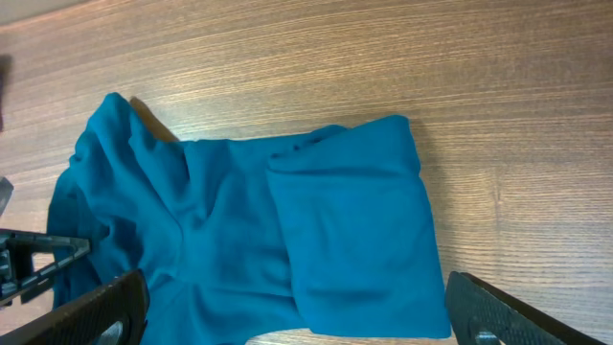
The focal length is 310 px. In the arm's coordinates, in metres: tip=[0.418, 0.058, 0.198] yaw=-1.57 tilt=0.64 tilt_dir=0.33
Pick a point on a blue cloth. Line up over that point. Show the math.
Blue cloth: at (273, 228)
Spot straight below the gripper: (352, 248)
Offset right in the image ≈ -0.080 m
Offset up in the image ≈ 0.016 m
Image right, in the arm's axes = (cos(yaw), sin(yaw)) = (cos(-1.57), sin(-1.57)) = (0.001, -1.000)
Image up, in the arm's axes = (-sin(yaw), cos(yaw)) = (1.000, 0.001)
Move = offset right × image right + offset up × image up = -0.080 × (0.001, -1.000) + 0.016 × (1.000, 0.001) = (0.016, 0.080) m
Goal = tip + move = (0.418, 0.058) + (0.016, 0.080) = (0.434, 0.138) m
Length of the move = √(0.016² + 0.080²) = 0.082 m
Lined up already (within 0.02 m)? 0.082 ≥ 0.02, so no
